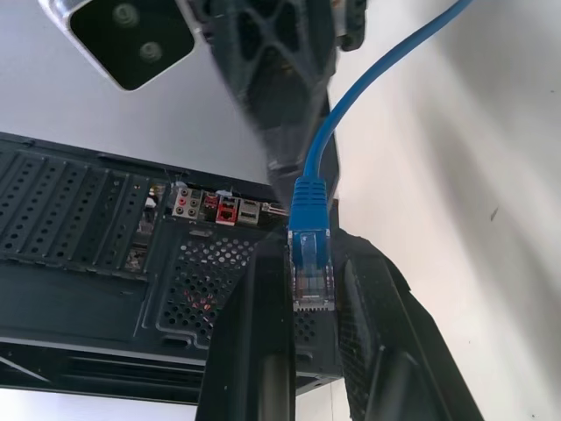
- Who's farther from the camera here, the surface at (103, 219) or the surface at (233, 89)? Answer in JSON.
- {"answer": "surface at (103, 219)"}
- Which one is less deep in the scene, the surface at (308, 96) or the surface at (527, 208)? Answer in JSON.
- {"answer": "surface at (308, 96)"}
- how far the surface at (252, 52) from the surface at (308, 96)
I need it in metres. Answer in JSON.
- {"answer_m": 0.017}
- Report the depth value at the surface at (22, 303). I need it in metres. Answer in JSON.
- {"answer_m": 0.256}
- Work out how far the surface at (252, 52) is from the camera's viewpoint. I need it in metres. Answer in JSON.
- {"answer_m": 0.082}
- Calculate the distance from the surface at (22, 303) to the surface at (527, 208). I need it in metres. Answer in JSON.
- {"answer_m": 0.330}
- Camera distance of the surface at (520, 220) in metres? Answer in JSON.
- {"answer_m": 0.157}
